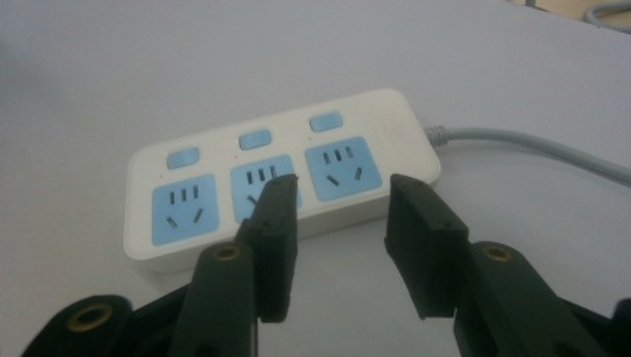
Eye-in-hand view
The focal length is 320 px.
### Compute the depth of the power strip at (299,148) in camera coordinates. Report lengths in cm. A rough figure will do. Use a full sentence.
Along the camera's viewing axis, the power strip at (299,148) is 18 cm out.

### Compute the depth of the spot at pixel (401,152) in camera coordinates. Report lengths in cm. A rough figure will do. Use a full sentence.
Along the camera's viewing axis, the spot at pixel (401,152) is 17 cm out.

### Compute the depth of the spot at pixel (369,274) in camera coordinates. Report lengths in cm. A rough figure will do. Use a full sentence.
Along the camera's viewing axis, the spot at pixel (369,274) is 17 cm out.

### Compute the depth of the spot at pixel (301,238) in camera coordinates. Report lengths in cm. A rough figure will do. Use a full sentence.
Along the camera's viewing axis, the spot at pixel (301,238) is 18 cm out.

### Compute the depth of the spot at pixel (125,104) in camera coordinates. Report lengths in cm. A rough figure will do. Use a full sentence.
Along the camera's viewing axis, the spot at pixel (125,104) is 25 cm out.

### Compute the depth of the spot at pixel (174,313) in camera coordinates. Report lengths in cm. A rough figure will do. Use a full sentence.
Along the camera's viewing axis, the spot at pixel (174,313) is 7 cm out.

